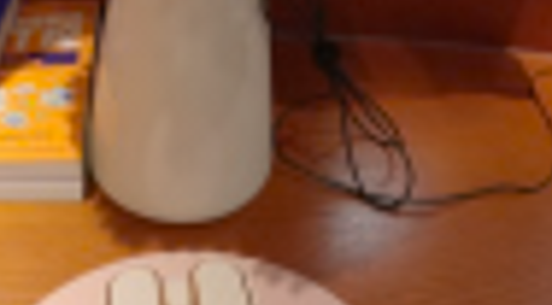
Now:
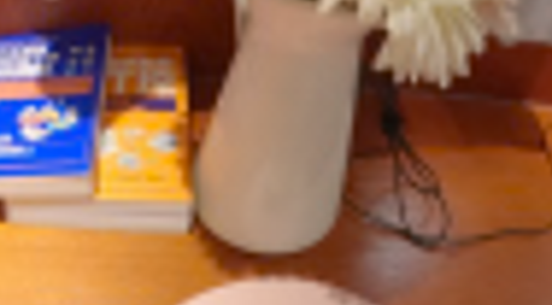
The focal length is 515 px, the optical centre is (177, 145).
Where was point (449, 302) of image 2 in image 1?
[417, 277]
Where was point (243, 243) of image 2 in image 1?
[147, 210]
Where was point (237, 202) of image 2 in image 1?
[137, 158]
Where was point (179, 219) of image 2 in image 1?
[71, 184]
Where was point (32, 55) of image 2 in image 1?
out of view
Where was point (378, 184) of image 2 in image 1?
[325, 138]
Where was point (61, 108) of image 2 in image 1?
out of view
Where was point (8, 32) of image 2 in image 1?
out of view
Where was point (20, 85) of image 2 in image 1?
out of view
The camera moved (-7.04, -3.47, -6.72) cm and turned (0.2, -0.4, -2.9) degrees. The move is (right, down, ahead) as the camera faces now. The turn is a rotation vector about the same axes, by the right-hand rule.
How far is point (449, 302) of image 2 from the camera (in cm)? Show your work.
Same point in image 1: (417, 277)
Lens distortion: too large to triangulate
Depth ≈ 37.1 cm
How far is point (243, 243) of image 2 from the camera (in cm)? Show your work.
Same point in image 1: (147, 210)
Lens distortion: small
Corrected for the turn = (147, 210) rotated by (-0.2, 0.4, 2.9) degrees = (147, 210)
Shift in x = 147 - 243 = -96 px
Pixels from centre = 147 - 177 = -30 px
Depth = (focal length × move right - pixels from centre × move ahead) / shift = (515 × (-7.04) - (-30) × (-6.72)) / (-96) = (-3625.6 - 201.6) / (-96) = -3827.2 / (-96) = 39.9 cm
